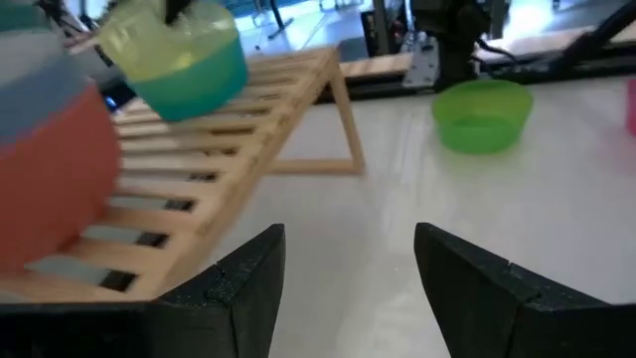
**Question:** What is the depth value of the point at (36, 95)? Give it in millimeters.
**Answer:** 159 millimeters.

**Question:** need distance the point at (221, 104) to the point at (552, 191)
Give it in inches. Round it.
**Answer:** 14 inches.

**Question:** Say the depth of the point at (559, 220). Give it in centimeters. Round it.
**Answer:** 32 centimeters.

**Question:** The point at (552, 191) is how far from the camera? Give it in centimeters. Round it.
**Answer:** 35 centimeters.

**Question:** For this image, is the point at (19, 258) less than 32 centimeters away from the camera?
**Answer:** Yes.

